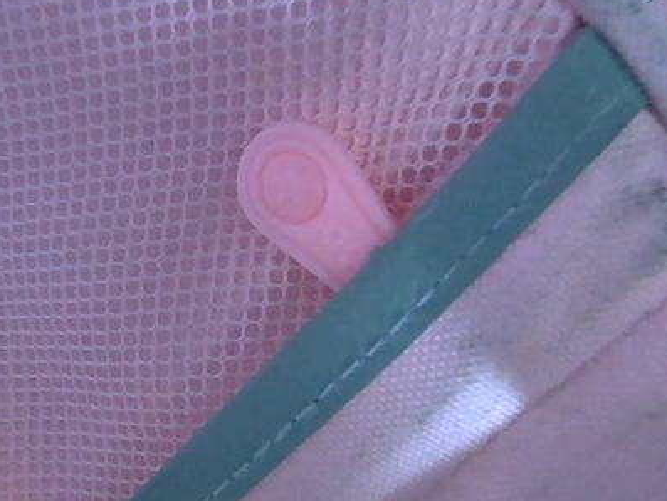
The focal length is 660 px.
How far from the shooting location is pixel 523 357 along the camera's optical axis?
81 millimetres

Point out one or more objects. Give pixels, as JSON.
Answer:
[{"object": "mesh pocket", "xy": [59, 150]}]

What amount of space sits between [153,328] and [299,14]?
0.162 ft

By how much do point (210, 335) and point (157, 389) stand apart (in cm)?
1.3

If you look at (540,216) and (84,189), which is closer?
(540,216)

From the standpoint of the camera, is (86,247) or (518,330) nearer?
(518,330)

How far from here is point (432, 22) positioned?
86 mm

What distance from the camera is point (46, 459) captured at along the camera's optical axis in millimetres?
108

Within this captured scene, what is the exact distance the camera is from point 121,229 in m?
0.10

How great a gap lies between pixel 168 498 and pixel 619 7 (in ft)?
0.27

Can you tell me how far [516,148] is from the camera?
7.9cm

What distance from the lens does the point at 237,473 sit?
0.09 meters

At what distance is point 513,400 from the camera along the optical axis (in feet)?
0.27

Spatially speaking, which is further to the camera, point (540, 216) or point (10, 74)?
point (10, 74)

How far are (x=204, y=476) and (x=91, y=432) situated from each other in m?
0.03

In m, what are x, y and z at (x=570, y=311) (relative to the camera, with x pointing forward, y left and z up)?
(0.080, -0.029, -0.008)

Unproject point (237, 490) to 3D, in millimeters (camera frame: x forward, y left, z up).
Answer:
(85, 13, -32)

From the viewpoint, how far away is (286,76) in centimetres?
9.1
